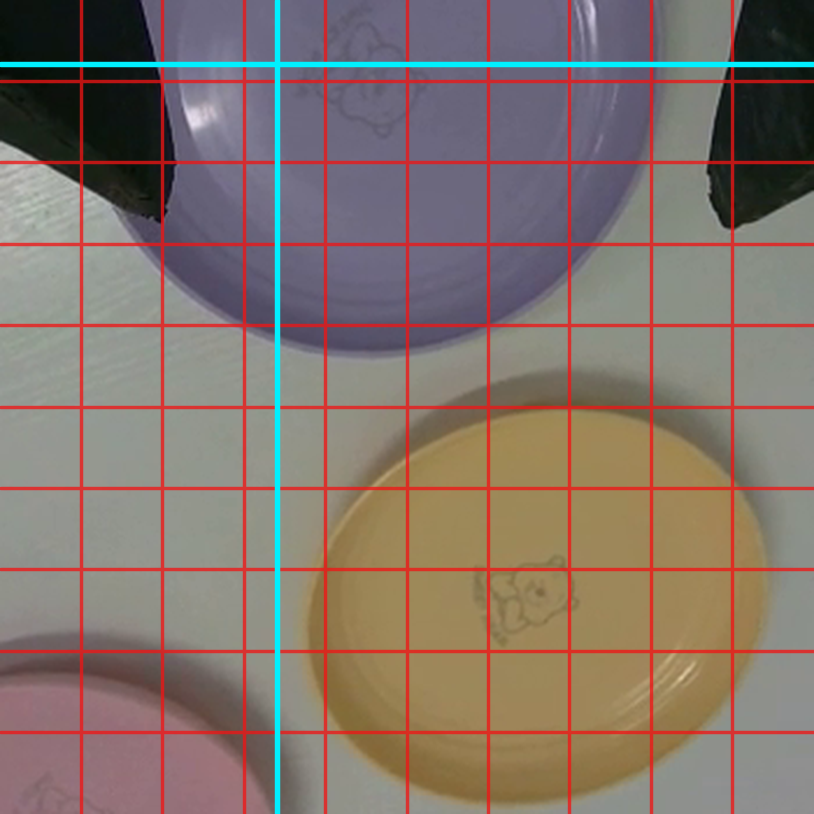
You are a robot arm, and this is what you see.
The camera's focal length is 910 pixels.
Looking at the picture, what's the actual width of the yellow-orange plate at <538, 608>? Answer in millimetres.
It's about 195 mm across.
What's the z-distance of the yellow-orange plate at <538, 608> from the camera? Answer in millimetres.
Around 402 mm.
